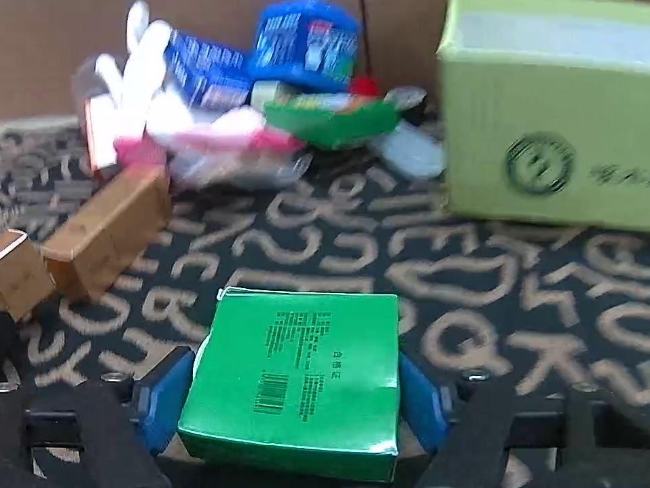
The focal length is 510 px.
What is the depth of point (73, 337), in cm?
21.5
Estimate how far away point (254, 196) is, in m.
0.297
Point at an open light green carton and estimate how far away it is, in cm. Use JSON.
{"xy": [630, 153], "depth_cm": 19.8}
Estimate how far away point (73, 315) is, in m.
0.227
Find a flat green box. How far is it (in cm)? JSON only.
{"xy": [297, 378], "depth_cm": 12.0}
